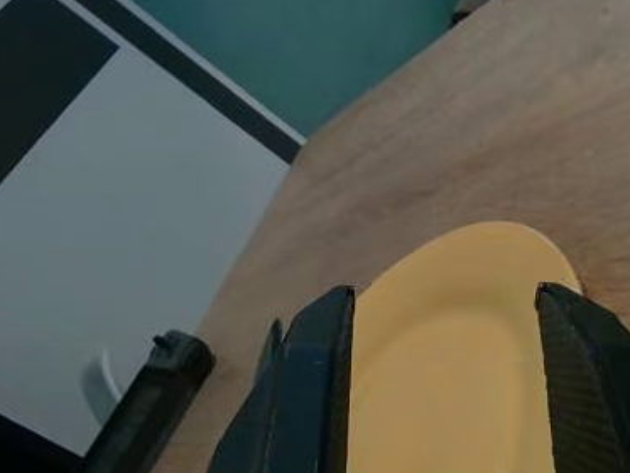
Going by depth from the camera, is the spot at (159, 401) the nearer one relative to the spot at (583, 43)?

nope

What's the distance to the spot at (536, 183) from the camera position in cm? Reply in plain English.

32.8 centimetres, roughly.

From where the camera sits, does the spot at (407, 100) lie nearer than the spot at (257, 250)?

yep

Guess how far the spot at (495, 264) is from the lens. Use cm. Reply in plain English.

Roughly 29.1 centimetres from the viewpoint.

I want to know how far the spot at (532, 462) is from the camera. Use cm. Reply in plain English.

Estimated at 21.1 centimetres.

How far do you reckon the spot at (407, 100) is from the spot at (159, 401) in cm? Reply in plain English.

About 33.2 centimetres apart.

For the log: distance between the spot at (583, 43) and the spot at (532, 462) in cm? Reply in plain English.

About 25.9 centimetres apart.

